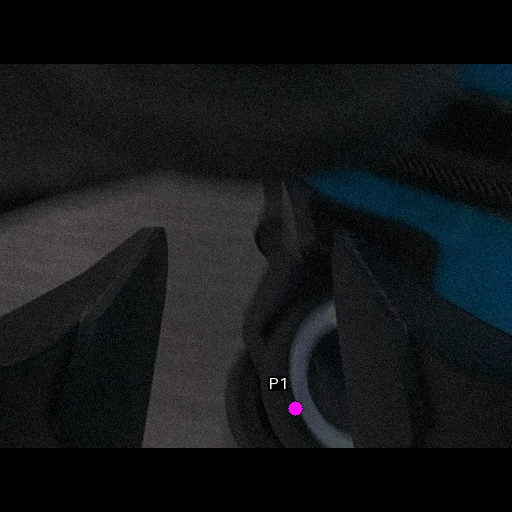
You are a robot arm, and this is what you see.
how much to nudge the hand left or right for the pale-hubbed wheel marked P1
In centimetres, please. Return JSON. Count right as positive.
{"right_cm": 1.4}
